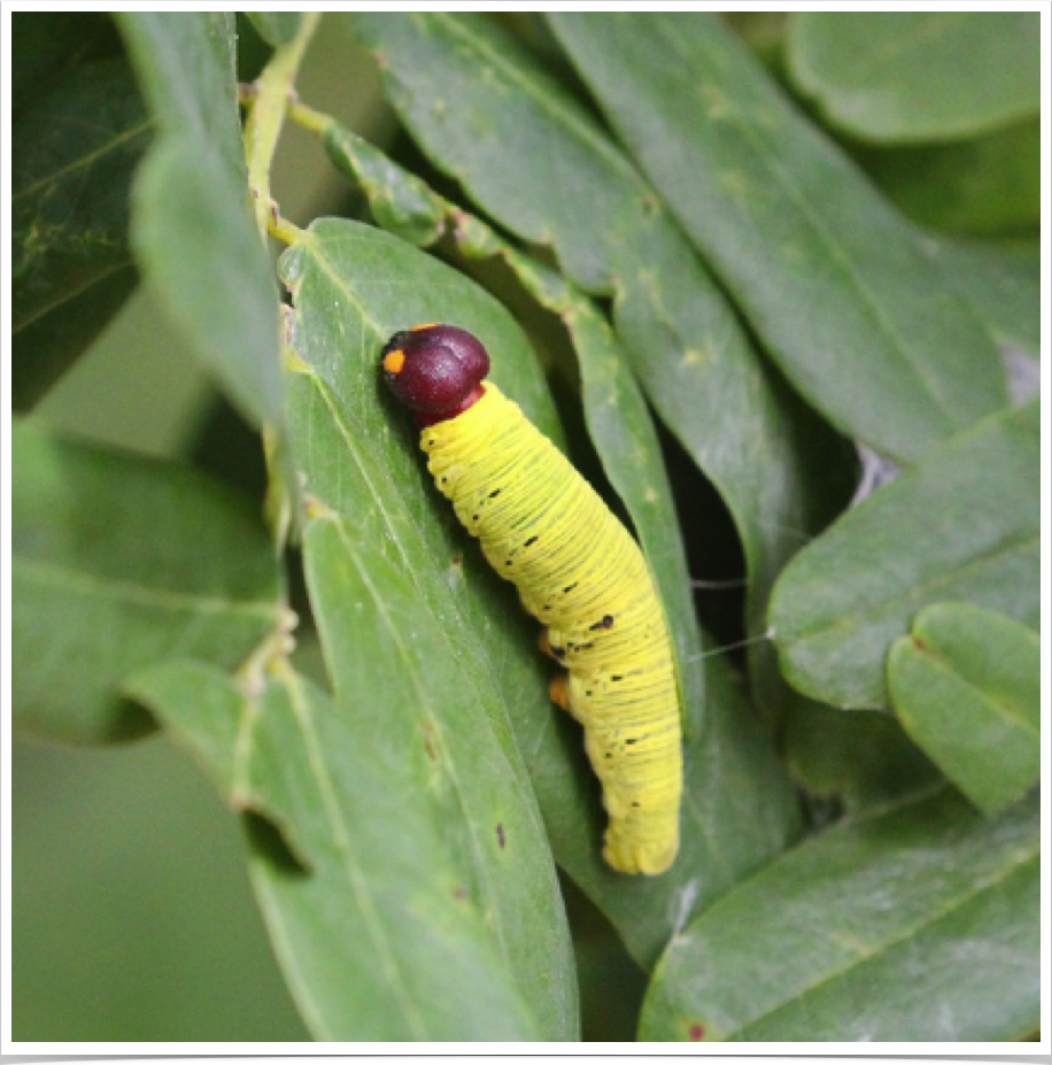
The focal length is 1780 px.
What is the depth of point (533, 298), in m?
0.10
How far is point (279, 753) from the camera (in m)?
0.07
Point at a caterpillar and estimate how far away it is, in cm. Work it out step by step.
Location: (561, 581)
Edges: (432, 324), (675, 853)
Apparent size = sqrt((675 - 432)^2 + (853 - 324)^2) = 582 px
Actual size: about 3.2 cm
Depth = focal length * actual size / apparent size = 1780 * 3.2 / 582 = 9.8 cm
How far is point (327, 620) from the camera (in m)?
0.08
